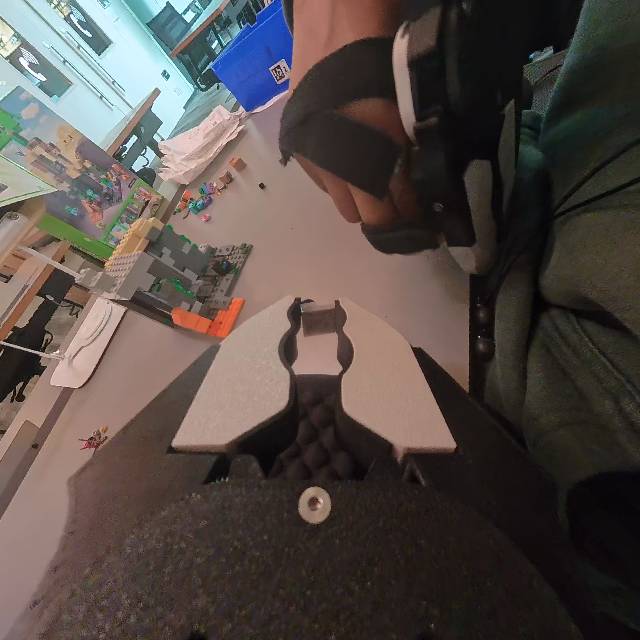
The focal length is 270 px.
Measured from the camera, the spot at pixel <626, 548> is 9.7 cm away.
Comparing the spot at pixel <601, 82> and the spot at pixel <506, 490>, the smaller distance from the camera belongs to the spot at pixel <506, 490>.
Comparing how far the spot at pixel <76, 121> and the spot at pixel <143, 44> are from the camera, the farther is the spot at pixel <143, 44>.
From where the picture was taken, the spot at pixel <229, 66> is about 55.7 cm away.
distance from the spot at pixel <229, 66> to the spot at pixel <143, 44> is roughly 630.2 cm
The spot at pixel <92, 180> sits 55.2 cm from the camera.
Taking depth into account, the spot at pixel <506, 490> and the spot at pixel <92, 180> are 77.9 cm apart.
